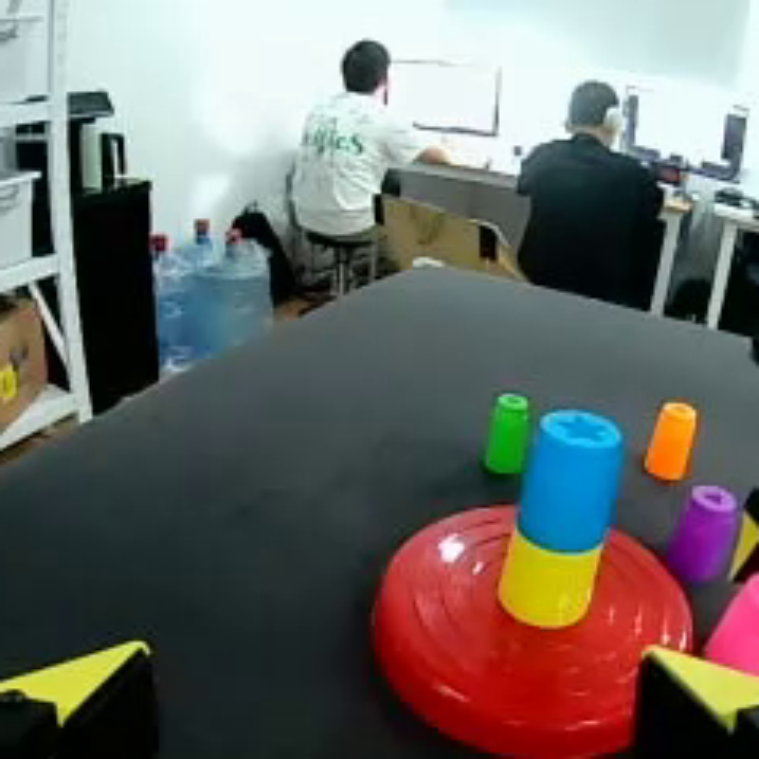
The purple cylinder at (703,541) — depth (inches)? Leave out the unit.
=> 14.6
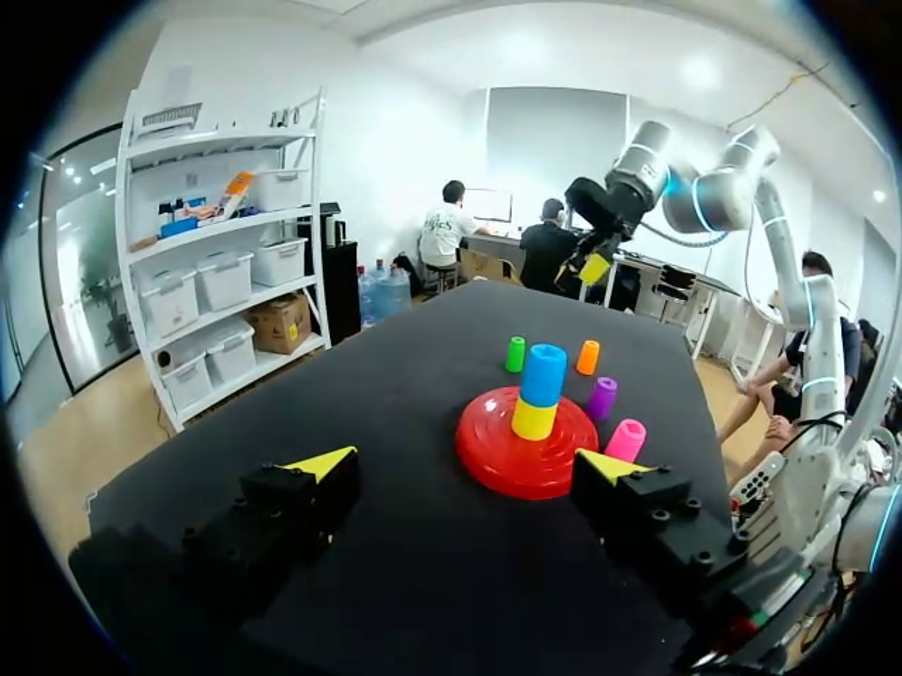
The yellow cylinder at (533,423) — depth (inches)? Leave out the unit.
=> 12.1
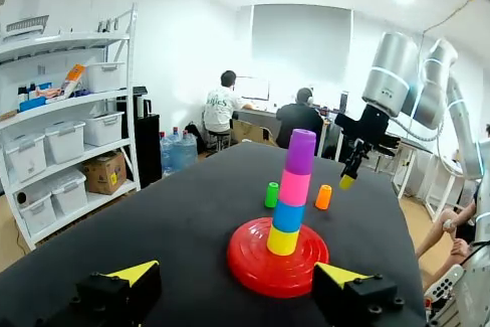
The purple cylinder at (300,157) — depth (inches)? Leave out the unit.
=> 9.7
